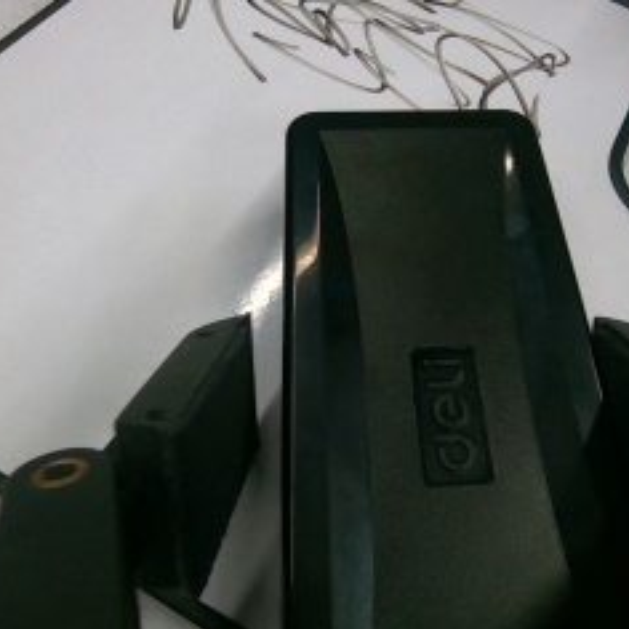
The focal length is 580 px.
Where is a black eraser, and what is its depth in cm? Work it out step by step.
Location: (433, 401)
Edge pixels: (286, 374), (593, 374)
Span in pixels = 593 - 286 = 307 px
Physical span: about 4.2 cm
Depth = focal length * physical span / span in pixels = 580 * 4.2 / 307 = 7.9 cm
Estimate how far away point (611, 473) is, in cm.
7.4
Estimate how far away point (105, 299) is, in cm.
12.4
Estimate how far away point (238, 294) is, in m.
0.126
